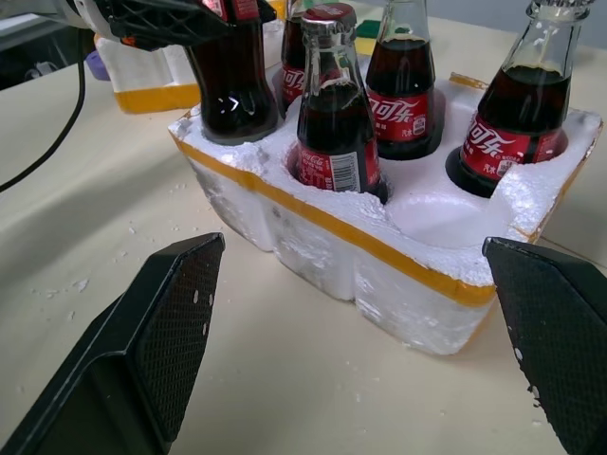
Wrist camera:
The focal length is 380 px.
Estimate depth: the spot at pixel [551, 57]. Measure in centimetres. Return JSON. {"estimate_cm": 19.1}
How much distance separates the camera from the spot at pixel [387, 36] (centimetres)? Return JSON. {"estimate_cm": 23.3}
I'm wondering how far the spot at pixel [387, 36] is from the spot at pixel [239, 219]. Measure in centimetres. Return JSON. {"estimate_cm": 16.6}
Camera distance of the spot at pixel [378, 52] (centimetres)? Return JSON. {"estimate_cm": 24.1}
How far away from the viewer does the spot at pixel [239, 219] sit (centimetres)? Return JSON. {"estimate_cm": 29.8}
